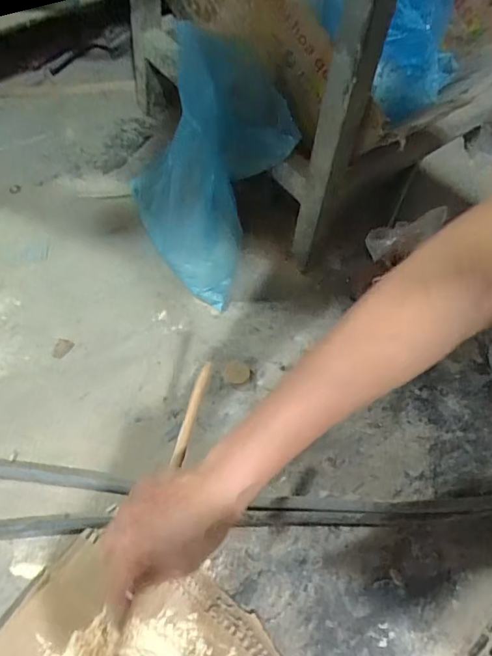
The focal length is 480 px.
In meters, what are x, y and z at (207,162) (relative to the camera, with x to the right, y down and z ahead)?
(-0.039, -0.168, 0.484)

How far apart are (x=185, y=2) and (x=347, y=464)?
563mm

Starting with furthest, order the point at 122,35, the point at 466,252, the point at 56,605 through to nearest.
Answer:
the point at 122,35 → the point at 56,605 → the point at 466,252

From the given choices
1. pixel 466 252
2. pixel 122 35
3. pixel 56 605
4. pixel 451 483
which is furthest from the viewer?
pixel 122 35

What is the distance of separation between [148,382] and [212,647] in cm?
25.9

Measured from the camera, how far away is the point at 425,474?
504mm

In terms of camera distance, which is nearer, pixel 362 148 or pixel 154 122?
pixel 362 148

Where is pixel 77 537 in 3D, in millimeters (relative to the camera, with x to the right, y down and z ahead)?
(-158, 197, 448)

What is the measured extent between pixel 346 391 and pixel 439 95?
0.46 metres

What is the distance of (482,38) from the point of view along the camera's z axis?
1.980ft

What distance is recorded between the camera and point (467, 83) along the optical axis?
1.969 ft

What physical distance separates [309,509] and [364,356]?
0.768 feet

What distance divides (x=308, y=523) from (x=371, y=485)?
0.258 ft

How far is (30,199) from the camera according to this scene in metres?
0.64

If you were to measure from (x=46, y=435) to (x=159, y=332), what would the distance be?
16.3 cm

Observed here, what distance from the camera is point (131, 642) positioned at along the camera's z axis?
15.96 inches

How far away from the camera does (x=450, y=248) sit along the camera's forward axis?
0.29 meters

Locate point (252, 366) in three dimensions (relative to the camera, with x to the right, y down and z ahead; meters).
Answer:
(0.008, 0.044, 0.549)

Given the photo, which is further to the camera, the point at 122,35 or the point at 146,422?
the point at 122,35

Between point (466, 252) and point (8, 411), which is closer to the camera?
point (466, 252)

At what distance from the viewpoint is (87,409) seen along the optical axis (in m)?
0.51

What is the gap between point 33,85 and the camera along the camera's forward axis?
72.9cm

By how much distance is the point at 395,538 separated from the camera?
1.536 ft
